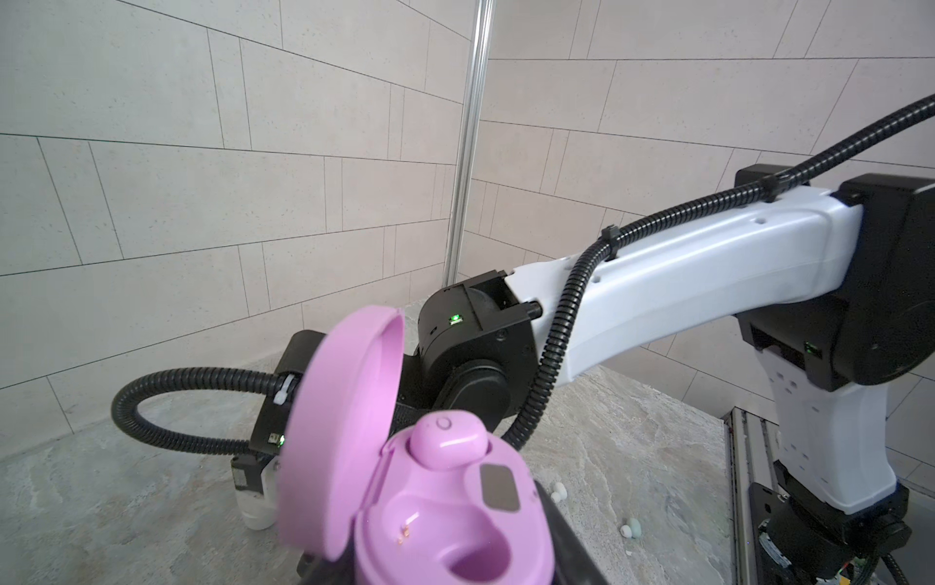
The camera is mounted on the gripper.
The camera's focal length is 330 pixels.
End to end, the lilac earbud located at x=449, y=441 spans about 0.8in.
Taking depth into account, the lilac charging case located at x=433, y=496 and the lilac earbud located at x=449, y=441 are 0.5in apart.
